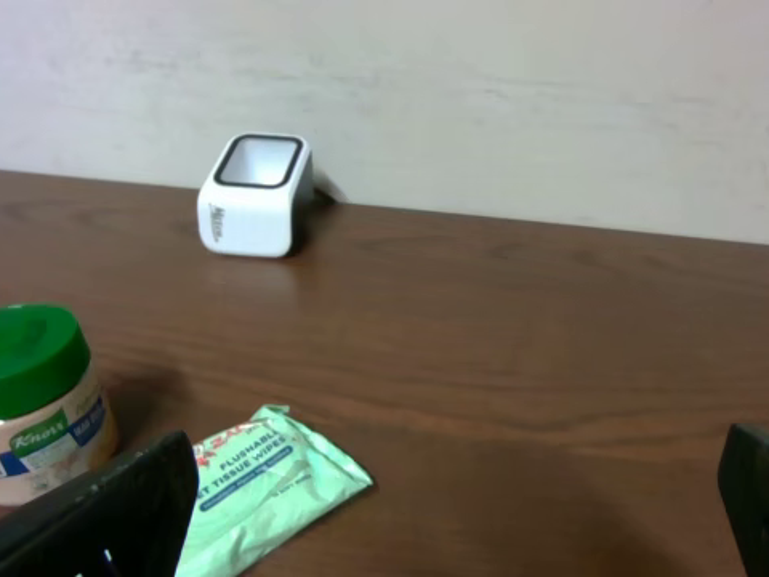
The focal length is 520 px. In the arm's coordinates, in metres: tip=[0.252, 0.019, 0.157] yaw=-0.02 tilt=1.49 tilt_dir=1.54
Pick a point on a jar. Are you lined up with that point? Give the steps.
Jar: pixel (31, 433)
Going straight down, the gripper lands: below the image
Gap right in the image ≈ -0.188 m
Gap up in the image ≈ 0.106 m
Image right, in the arm's axes = (cos(yaw), sin(yaw)) = (cos(-0.02), sin(-0.02)) = (1.000, -0.020)
Image up, in the arm's axes = (-sin(yaw), cos(yaw)) = (0.020, 1.000)
Move = gap right × image right + gap up × image up = -0.188 × (1.000, -0.020) + 0.106 × (0.020, 1.000) = (-0.186, 0.110) m
New position = tip + move = (0.252, 0.019) + (-0.186, 0.110) = (0.066, 0.129) m
Distance to move = √((-0.186)² + 0.110²) = 0.216 m
Lined up (within 0.02 m)? 0.216 ≥ 0.02, so no
